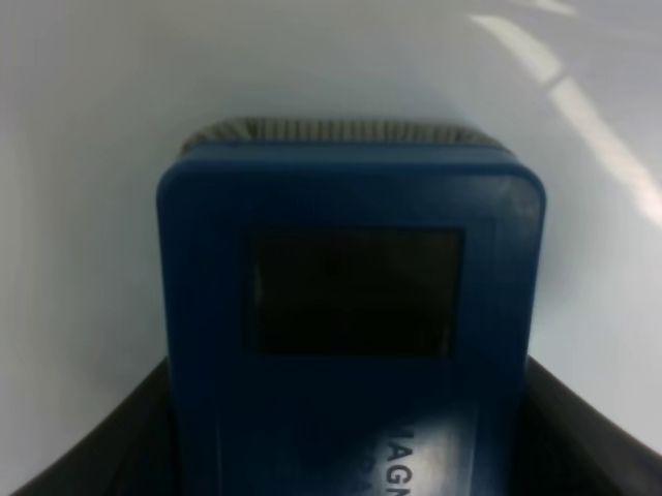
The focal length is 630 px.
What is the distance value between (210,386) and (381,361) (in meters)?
0.027

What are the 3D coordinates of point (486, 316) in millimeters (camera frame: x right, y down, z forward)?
(23, 10, 95)

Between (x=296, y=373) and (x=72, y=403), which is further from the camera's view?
(x=72, y=403)

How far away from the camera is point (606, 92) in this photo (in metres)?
0.109

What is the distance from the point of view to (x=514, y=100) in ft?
0.359

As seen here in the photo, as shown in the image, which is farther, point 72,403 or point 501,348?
point 72,403

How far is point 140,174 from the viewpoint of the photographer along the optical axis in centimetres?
11.3

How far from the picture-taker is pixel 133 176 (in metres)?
0.114

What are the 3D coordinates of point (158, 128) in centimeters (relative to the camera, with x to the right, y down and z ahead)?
(-3.0, -2.1, 11.1)

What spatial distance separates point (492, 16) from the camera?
4.11 inches

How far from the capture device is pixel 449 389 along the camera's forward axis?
9.9 cm

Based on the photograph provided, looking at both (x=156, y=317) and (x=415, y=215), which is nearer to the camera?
(x=415, y=215)

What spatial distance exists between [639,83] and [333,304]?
0.214 ft

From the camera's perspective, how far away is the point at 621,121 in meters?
0.111

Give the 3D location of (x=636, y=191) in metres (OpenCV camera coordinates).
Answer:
(0.055, -0.010, 0.116)

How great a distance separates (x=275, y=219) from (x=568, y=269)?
0.202 feet

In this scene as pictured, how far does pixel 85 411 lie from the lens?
0.430 ft

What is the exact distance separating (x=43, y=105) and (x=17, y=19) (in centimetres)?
1.4

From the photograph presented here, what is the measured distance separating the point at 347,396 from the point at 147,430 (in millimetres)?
30

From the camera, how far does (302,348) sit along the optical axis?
3.79 inches
